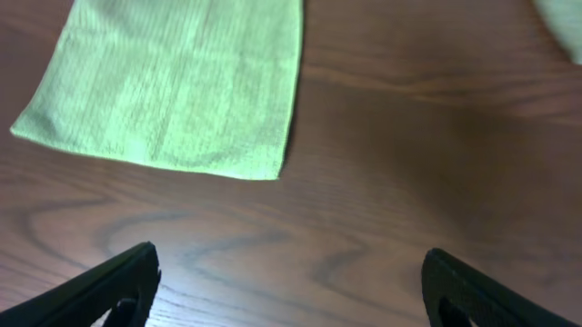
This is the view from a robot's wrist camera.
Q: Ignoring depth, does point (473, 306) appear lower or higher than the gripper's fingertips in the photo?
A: Lower
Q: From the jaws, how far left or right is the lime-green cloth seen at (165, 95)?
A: Left by 14.6 centimetres
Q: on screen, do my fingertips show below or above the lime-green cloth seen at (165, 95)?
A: Below
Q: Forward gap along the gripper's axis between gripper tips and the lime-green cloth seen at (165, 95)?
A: Approximately 27.2 centimetres
